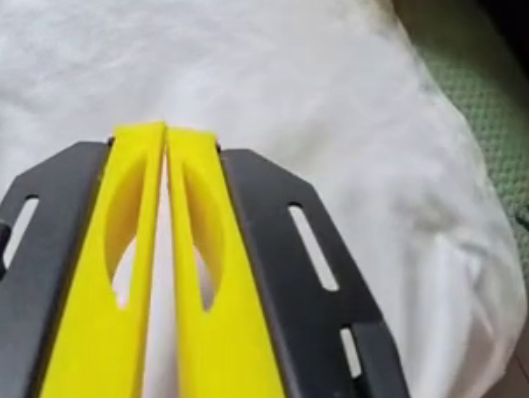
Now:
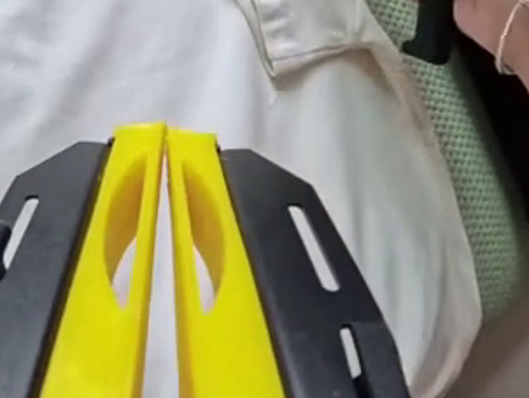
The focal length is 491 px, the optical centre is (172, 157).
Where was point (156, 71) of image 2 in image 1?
[75, 68]
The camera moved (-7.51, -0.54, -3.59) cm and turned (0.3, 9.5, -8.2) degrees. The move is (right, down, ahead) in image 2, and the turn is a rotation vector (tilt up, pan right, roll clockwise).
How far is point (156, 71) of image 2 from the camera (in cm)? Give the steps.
In image 1: (75, 68)
Lens distortion: small
Corrected for the turn = (75, 68) rotated by (-0.3, -9.5, 8.2) degrees = (2, 47)
Disparity in x = 2 - 156 = -154 px
Pixels from centre = 2 - 172 = -170 px
Depth = (focal length × move right - pixels from centre × move ahead) / disparity = (491 × (-7.51) - (-170) × (-3.59)) / (-154) = (-3687.41 - 610.3) / (-154) = -4297.71 / (-154) = 27.9 cm
